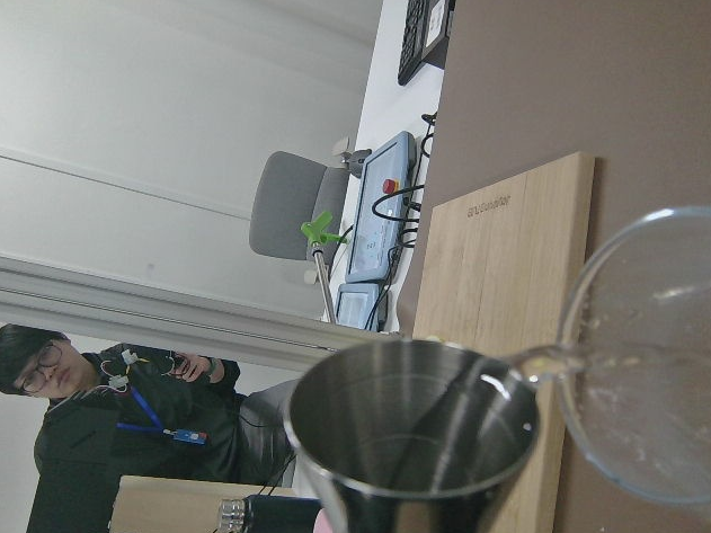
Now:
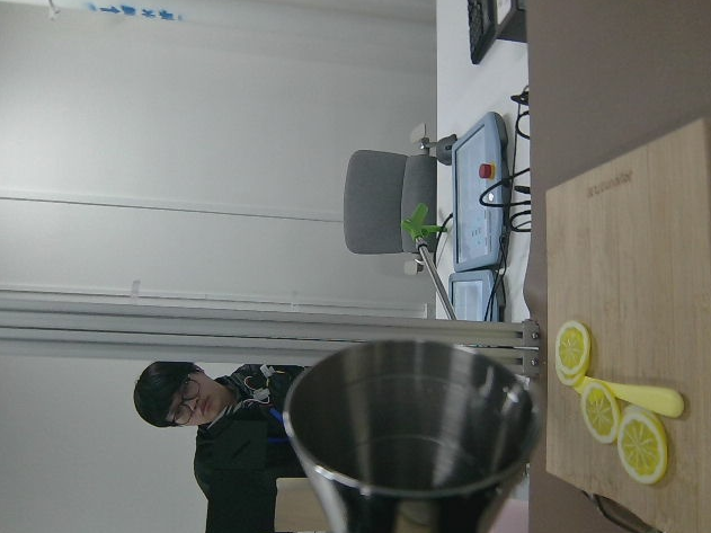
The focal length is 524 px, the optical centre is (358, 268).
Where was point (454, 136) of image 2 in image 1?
[369, 151]
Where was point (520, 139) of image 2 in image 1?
[423, 158]
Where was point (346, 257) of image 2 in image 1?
[247, 256]
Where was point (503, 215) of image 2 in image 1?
[397, 231]
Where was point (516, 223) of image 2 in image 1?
[407, 239]
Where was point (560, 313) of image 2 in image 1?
[425, 328]
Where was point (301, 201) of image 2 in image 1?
[211, 191]
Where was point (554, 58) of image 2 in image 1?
[464, 81]
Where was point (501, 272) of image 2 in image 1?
[386, 287]
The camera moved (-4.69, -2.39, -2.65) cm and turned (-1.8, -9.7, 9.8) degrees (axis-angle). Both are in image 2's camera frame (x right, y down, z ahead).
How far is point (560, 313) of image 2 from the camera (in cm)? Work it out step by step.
In image 1: (425, 328)
Lens distortion: small
Without the rotation = (425, 328) rotated by (1.8, 9.7, -9.8) degrees = (526, 293)
Parallax in x = 526 − 560 = -34 px
Pixels from centre = 526 − 358 = 168 px
Depth = (focal length × move right − pixels from centre × move ahead) / parallax = (524 × (-4.69) − 168 × (-2.65)) / (-34) = (-2457.56 − (-445.2)) / (-34) = -2012.36 / (-34) = 59.2 cm
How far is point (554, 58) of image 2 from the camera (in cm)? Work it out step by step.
In image 1: (464, 81)
Lens distortion: small
Without the rotation = (464, 81) rotated by (1.8, 9.7, -9.8) degrees = (524, 29)
Parallax in x = 524 − 554 = -30 px
Pixels from centre = 524 − 358 = 166 px
Depth = (focal length × move right − pixels from centre × move ahead) / parallax = (524 × (-4.69) − 166 × (-2.65)) / (-30) = (-2457.56 − (-439.9)) / (-30) = -2017.66 / (-30) = 67.3 cm
